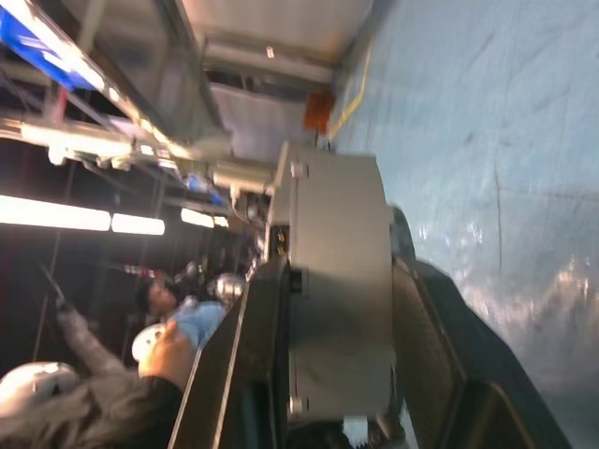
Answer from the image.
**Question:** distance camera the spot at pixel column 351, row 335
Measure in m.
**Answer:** approximately 0.091 metres

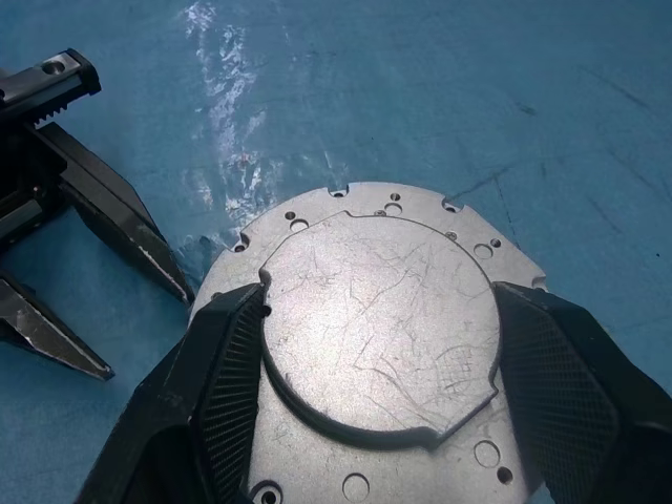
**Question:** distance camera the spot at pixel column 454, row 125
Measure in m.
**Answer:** approximately 0.195 metres

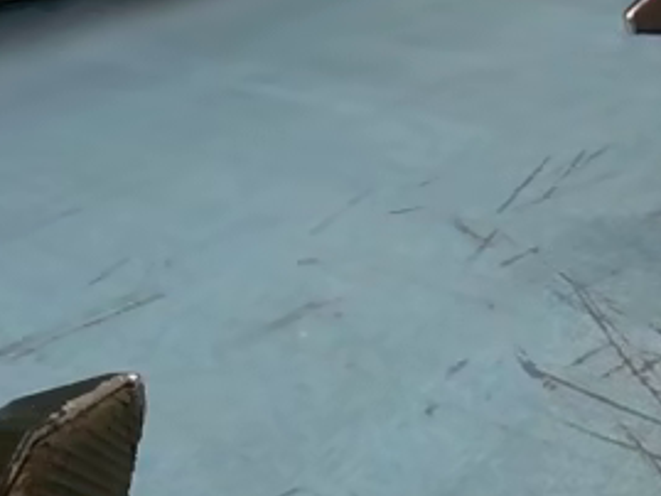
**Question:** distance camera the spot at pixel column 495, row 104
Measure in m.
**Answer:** approximately 0.347 metres

